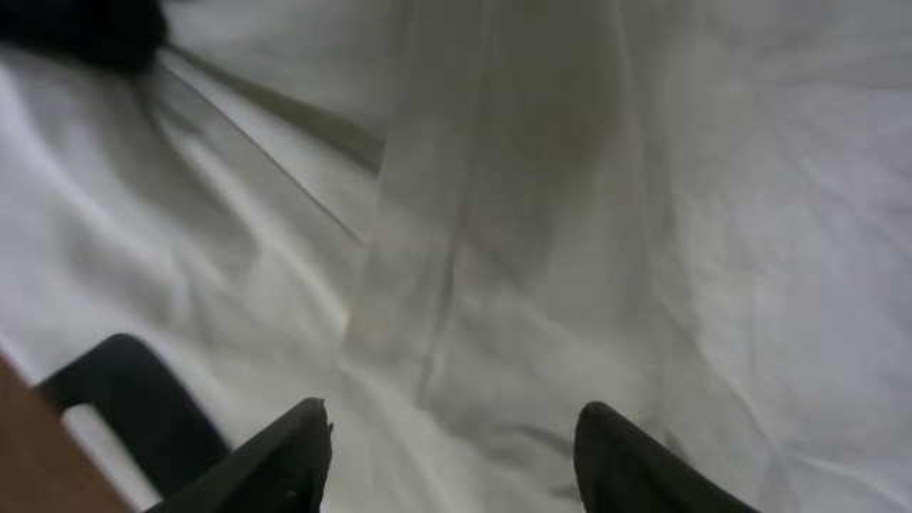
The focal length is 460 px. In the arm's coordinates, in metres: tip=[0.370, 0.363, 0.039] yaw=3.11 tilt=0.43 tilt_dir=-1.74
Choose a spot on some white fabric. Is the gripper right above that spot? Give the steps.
White fabric: at (466, 214)
Going straight down, the gripper lands at: (442, 369)
Error right in the picture ≈ 0.007 m
Error up in the picture ≈ 0.046 m
Picture right, in the arm's axes = (cos(yaw), sin(yaw)) = (cos(3.11), sin(3.11)) = (-1.000, 0.032)
Picture up, in the arm's axes = (-sin(yaw), cos(yaw)) = (-0.032, -1.000)
Move = error right × picture right + error up × picture up = 0.007 × (-1.000, 0.032) + 0.046 × (-0.032, -1.000) = (-0.008, -0.046) m
New position = tip + move = (0.370, 0.363) + (-0.008, -0.046) = (0.362, 0.317) m
Length of the move = √((-0.008)² + (-0.046)²) = 0.047 m
Lined up (within 0.02 m)? 0.047 ≥ 0.02, so no
